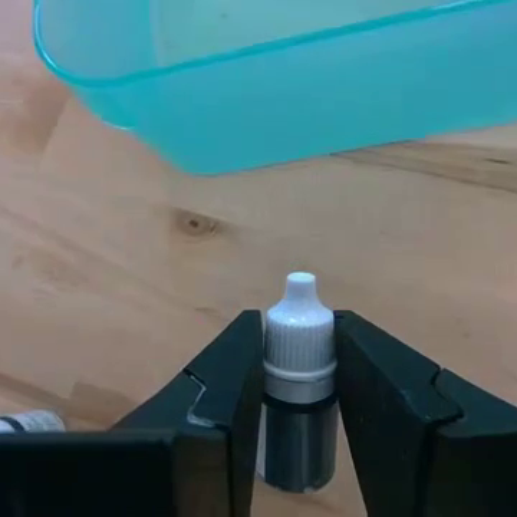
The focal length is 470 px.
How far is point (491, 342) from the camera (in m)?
0.139
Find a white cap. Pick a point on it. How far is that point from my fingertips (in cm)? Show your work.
Where the fingertips would meet: at (306, 337), depth ~ 10.9 cm
White cap: at (300, 364), depth ~ 9.6 cm
Ahead = object depth - fingertip depth = 9.6 - 10.9 = -1.3 cm
Right of the fingertips ~ -0.2 cm
Down from the fingertips ~ 0.3 cm
Distance = sqrt(ahead**2 + right**2 + down**2) = sqrt((-1.3)**2 + (-0.2)**2 + 0.3**2) = 1.3 cm
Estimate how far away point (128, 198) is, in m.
0.166
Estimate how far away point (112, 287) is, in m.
0.159
